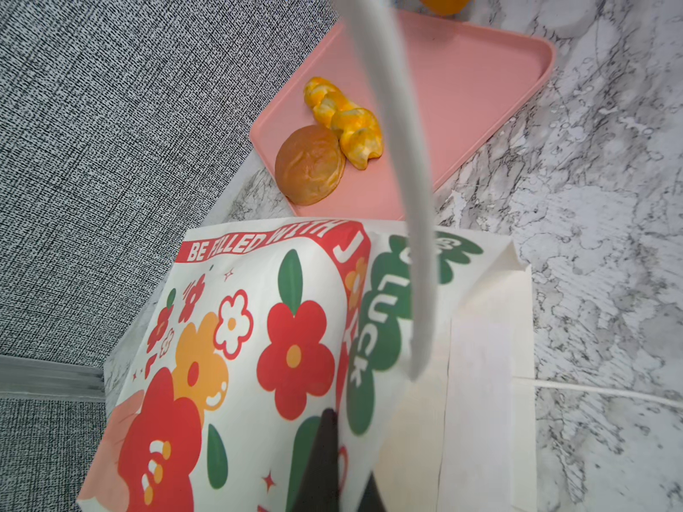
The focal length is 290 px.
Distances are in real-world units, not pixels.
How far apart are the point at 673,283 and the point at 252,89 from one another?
0.57 m

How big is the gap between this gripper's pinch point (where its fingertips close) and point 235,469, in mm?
51

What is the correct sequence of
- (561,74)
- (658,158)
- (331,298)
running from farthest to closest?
(561,74) > (658,158) > (331,298)

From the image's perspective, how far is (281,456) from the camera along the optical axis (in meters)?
0.10

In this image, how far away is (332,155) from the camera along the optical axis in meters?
0.33

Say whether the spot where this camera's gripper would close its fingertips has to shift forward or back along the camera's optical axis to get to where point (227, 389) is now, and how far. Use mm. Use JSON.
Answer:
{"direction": "forward", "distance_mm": 30}

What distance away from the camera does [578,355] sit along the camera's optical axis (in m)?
0.17

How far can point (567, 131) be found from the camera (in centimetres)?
22.8

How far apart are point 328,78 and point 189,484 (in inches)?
18.95

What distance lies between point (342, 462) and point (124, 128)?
546mm

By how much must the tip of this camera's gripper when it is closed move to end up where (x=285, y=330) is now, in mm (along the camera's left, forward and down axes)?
(22, 30, -23)

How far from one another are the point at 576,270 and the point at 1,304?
716 millimetres

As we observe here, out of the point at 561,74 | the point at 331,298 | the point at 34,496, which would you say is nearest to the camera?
the point at 331,298

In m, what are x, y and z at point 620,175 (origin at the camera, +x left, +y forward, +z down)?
(-0.188, 0.198, -0.051)

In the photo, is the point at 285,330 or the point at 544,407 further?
the point at 544,407

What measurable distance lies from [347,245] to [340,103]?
0.29 m

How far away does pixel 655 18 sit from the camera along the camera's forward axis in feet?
0.74

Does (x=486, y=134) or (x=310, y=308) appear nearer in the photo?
(x=310, y=308)

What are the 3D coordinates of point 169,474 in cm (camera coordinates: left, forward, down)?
(7.9, 12.6, 9.3)

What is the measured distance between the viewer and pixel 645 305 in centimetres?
16.5

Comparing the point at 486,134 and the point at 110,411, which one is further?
the point at 110,411

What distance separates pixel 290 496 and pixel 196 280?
5.02 inches

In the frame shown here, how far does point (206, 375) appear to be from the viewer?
0.427ft

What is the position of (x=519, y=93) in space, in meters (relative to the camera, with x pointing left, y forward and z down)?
(-0.159, 0.262, -0.136)

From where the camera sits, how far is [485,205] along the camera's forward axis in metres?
0.24

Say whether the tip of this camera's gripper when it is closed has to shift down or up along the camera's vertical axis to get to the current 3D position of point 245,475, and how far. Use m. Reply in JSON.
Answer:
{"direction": "down", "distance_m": 0.026}

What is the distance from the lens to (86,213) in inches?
17.60
